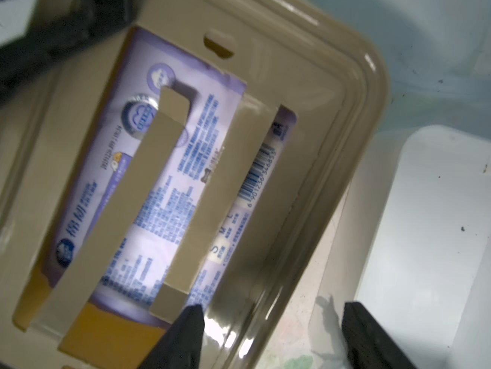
The purple tissue paper pack at column 168, row 186 doesn't move, so does the white box at column 448, row 228 have to travel farther from the camera or closer to the camera to get to it?
closer

Is the purple tissue paper pack at column 168, row 186 located left of the jaws in this frame? (yes/no)
yes

To avoid the white box at column 448, row 228, does the gripper go right or left?
left

